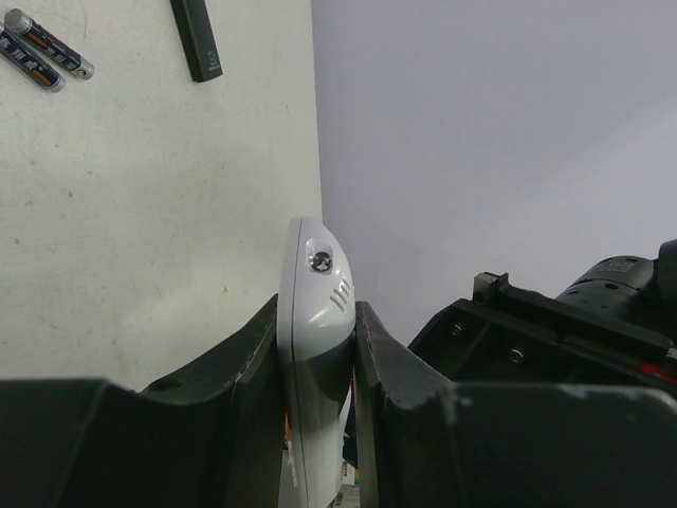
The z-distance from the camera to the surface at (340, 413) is 5 inches.
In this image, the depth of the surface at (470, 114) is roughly 29 inches.
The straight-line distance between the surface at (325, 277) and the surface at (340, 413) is 2 inches.
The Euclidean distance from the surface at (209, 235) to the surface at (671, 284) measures 13 inches.
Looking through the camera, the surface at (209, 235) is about 14 inches away.
